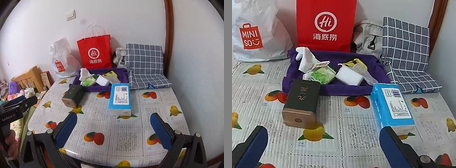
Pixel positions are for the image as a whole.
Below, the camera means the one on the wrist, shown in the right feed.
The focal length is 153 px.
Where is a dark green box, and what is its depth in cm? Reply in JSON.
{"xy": [301, 102], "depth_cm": 36.7}
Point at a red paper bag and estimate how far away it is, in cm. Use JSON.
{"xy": [326, 20], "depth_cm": 54.9}
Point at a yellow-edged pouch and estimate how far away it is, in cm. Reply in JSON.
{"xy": [358, 66], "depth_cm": 55.8}
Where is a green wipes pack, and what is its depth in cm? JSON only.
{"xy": [322, 75], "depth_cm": 48.5}
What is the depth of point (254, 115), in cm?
39.7
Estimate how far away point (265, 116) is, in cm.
39.9
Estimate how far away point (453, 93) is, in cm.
55.5
